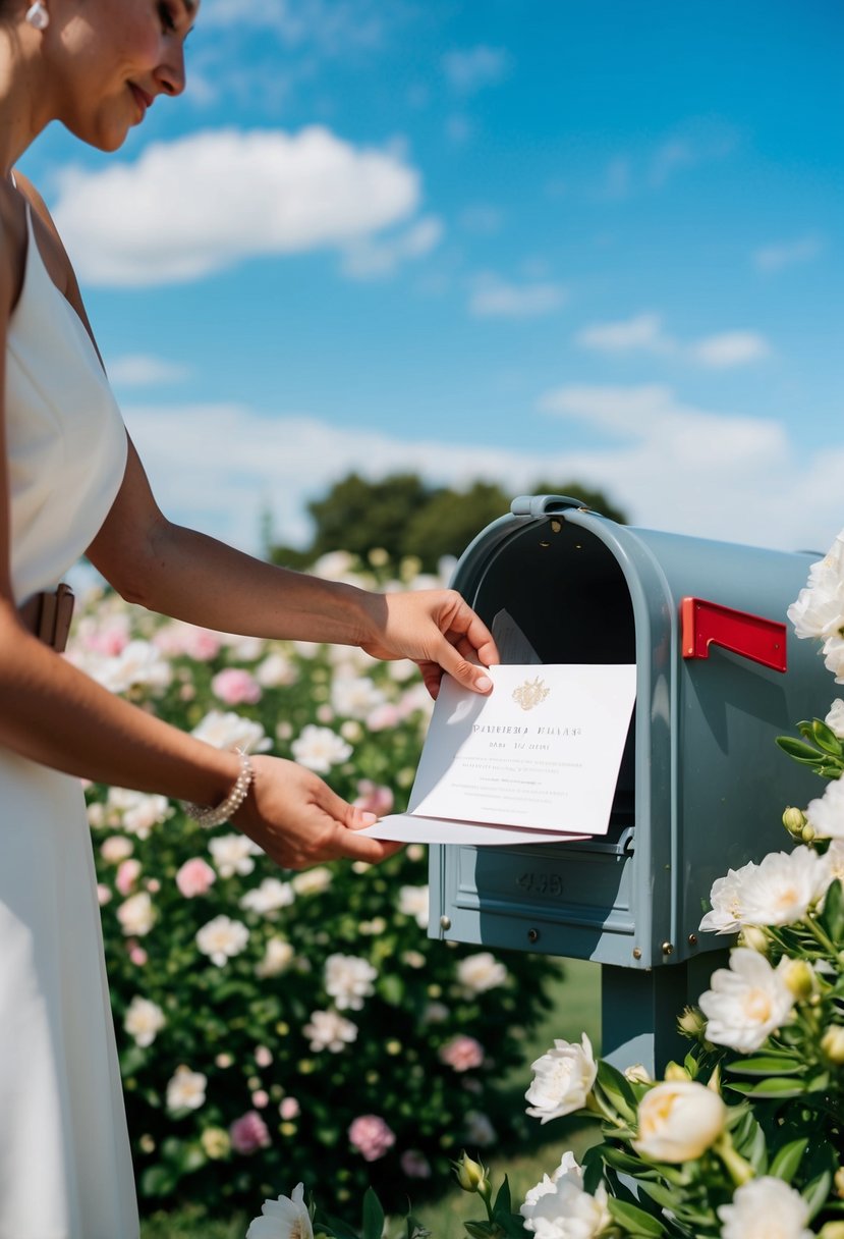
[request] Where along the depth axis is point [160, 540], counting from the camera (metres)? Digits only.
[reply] 1.54
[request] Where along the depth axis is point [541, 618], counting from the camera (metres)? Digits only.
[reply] 1.71
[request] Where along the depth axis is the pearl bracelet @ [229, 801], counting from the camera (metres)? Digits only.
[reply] 1.31
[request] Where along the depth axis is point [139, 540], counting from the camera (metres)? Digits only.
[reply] 1.53
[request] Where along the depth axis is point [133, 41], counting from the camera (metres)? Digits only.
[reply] 1.29
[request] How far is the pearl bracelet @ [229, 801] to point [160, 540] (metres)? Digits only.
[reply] 0.31
